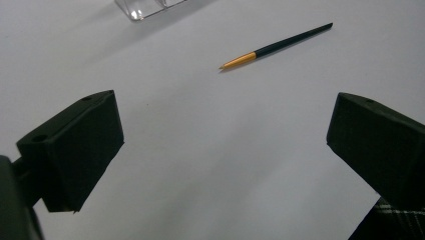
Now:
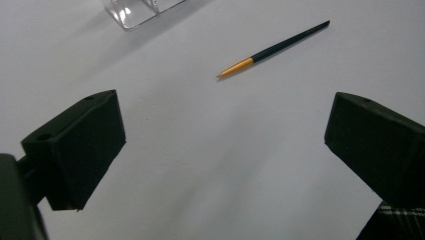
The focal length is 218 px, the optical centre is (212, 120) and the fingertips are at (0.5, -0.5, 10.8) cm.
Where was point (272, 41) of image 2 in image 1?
[276, 38]
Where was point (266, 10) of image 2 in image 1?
[270, 10]
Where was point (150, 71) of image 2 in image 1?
[154, 60]
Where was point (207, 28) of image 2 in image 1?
[213, 24]
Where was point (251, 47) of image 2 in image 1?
[253, 43]
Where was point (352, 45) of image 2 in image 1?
[354, 46]
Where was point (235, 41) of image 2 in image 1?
[238, 37]
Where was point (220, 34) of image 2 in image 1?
[224, 30]
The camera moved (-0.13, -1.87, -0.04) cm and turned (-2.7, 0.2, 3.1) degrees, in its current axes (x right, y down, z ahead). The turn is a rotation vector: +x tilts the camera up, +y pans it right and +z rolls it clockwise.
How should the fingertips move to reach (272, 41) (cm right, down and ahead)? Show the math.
In image 1: (276, 38)
Lens distortion: small
Without the rotation = (276, 38) rotated by (2.7, -0.2, -3.1) degrees = (272, 23)
Disparity in y = 23 - 41 = -18 px
Pixels from centre = 23 - 120 = -97 px
Depth = (focal length × move down - pixels from centre × move ahead) / disparity = (218 × (-1.87) - (-97) × (-0.04)) / (-18) = (-407.66 - 3.88) / (-18) = -411.54 / (-18) = 22.9 cm
Right of the camera = (x - centre x) × depth / focal length = (272 - 212) × 22.9 / 218 = 6.3 cm
Down from the camera = (y - centre y) × depth / focal length = (41 - 120) × 22.9 / 218 = -8.3 cm
From the fingertips = (right, down, depth) - fingertips = (6.3, -8.3, 22.9) - (0.5, -0.5, 10.8) = (5.8, -7.8, 12.1) cm
Is that point where the fingertips would close? no
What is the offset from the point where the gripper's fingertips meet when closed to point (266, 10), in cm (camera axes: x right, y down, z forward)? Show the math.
In image 1: (270, 10)
Lens distortion: small
Without the rotation = (270, 10) rotated by (2.7, -0.2, -3.1) degrees = (264, -6)
Disparity in y = -6 - 10 = -16 px
Pixels from centre = -6 - 120 = -126 px
Depth = (focal length × move down - pixels from centre × move ahead) / disparity = (218 × (-1.87) - (-126) × (-0.04)) / (-16) = (-407.66 - 5.04) / (-16) = -412.7 / (-16) = 25.8 cm
Right of the camera = (x - centre x) × depth / focal length = (266 - 212) × 25.8 / 218 = 6.4 cm
Down from the camera = (y - centre y) × depth / focal length = (10 - 120) × 25.8 / 218 = -13.0 cm
From the fingertips = (right, down, depth) - fingertips = (6.4, -13.0, 25.8) - (0.5, -0.5, 10.8) = (5.9, -12.5, 15.0) cm
Is that point where the fingertips would close? no
